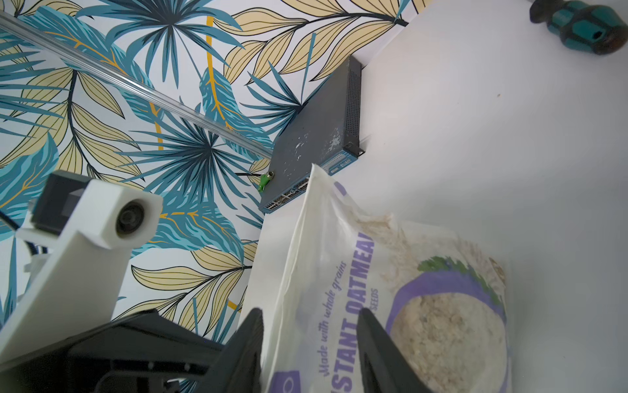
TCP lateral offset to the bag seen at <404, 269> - 6 cm to the right
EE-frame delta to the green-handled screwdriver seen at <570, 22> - 24 cm to the right / 13 cm up / 19 cm forward
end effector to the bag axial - 4 cm
